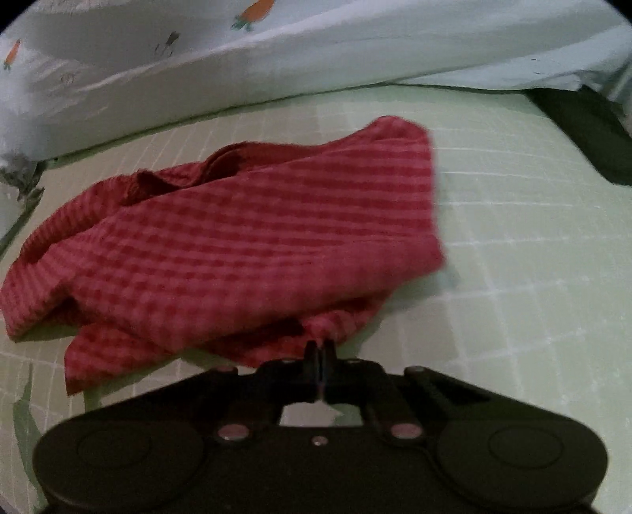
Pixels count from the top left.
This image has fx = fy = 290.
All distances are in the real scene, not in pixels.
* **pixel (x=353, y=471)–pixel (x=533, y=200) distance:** 12.6 inches
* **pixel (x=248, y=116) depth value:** 14.7 inches
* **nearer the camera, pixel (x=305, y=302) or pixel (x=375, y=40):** Pixel (x=305, y=302)
